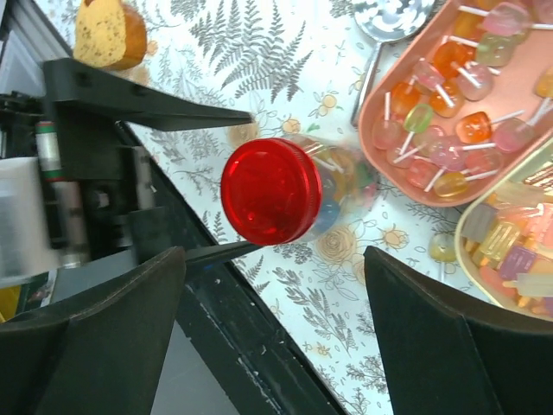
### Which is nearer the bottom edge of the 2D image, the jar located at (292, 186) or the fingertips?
the fingertips

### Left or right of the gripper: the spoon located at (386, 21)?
right

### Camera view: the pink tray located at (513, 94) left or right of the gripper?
right

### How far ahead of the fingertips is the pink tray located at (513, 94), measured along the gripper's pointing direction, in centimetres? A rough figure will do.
13 centimetres

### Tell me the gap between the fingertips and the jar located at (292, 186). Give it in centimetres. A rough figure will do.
5 centimetres

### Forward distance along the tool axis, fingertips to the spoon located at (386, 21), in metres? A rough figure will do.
0.19 metres

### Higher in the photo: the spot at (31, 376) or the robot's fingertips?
the robot's fingertips

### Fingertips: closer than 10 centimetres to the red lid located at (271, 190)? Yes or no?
yes

